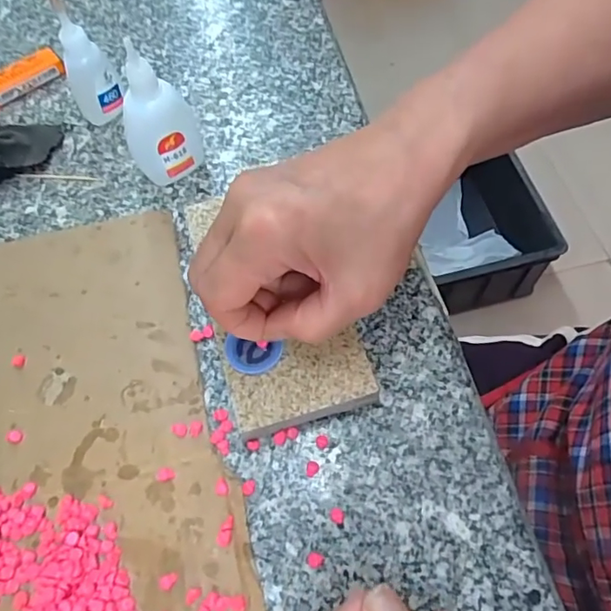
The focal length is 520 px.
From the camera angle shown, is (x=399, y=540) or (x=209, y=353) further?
(x=209, y=353)

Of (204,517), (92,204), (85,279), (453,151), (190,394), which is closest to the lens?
(453,151)

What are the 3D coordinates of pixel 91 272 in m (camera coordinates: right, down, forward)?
(-0.130, -0.020, 0.316)

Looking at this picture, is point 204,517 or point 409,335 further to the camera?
point 409,335

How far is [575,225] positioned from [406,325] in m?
1.033

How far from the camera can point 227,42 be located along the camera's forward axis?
422mm

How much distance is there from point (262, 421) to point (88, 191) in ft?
0.689

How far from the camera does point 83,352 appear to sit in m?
0.292

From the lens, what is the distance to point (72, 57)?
0.346 metres

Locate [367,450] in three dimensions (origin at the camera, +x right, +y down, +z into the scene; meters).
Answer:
(0.032, 0.075, 0.264)

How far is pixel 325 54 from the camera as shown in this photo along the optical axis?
16.11 inches

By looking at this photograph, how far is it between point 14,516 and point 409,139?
0.255 metres

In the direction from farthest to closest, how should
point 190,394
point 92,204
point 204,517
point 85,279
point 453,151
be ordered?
point 92,204 → point 85,279 → point 190,394 → point 204,517 → point 453,151

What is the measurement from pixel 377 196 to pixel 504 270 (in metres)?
0.838

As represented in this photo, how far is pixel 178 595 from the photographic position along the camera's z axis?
0.231m

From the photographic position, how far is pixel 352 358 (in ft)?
0.881

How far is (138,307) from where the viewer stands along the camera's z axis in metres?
0.304

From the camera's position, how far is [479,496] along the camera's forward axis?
0.821 ft

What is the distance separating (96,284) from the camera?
313mm

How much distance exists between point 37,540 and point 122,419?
68 millimetres

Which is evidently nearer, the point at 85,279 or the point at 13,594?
the point at 13,594

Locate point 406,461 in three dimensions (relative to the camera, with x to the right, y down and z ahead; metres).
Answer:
(0.051, 0.079, 0.260)

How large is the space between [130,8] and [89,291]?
27.8 cm
